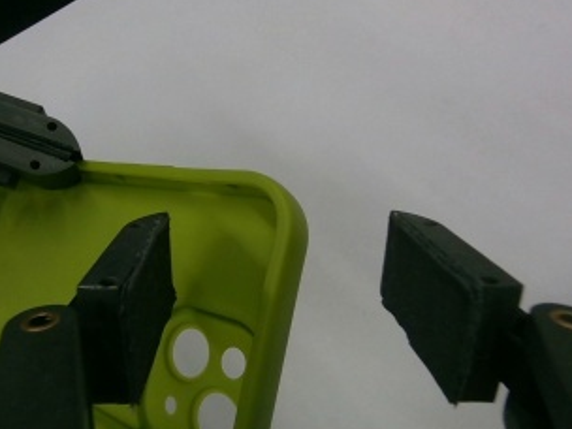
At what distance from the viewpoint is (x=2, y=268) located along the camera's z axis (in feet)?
0.476

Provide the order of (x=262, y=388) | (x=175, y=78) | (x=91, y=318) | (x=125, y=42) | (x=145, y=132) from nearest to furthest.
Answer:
(x=91, y=318) < (x=262, y=388) < (x=145, y=132) < (x=175, y=78) < (x=125, y=42)

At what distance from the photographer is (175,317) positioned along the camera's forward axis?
109 millimetres

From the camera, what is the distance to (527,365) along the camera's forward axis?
0.207 feet

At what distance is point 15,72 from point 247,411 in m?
0.447

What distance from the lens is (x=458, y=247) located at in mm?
81

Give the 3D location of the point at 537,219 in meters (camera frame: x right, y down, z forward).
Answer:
(0.135, 0.003, 0.236)

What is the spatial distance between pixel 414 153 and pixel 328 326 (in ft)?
0.410

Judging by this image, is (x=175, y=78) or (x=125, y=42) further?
(x=125, y=42)

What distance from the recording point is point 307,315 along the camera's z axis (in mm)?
225

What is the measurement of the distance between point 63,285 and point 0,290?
1.31 inches

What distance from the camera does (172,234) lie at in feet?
0.380

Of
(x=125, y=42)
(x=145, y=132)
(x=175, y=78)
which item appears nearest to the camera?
(x=145, y=132)

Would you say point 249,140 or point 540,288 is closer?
point 540,288

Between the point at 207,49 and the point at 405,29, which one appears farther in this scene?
the point at 207,49

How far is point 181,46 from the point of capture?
0.368 meters

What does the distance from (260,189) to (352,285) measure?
0.147 meters

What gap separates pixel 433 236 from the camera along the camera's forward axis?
0.085 metres

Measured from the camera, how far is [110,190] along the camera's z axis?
0.430ft

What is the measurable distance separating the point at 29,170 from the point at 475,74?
0.941 ft

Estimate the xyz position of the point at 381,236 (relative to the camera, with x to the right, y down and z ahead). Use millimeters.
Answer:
(54, 13, 243)

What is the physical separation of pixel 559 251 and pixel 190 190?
0.202 meters

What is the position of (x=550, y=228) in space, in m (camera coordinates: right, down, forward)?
(0.140, 0.008, 0.232)
